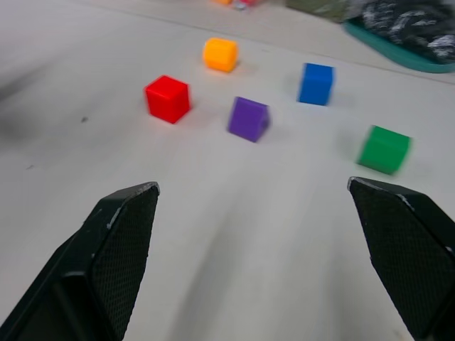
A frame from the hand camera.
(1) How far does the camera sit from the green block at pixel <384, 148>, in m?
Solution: 0.208
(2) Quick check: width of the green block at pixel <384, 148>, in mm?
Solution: 30
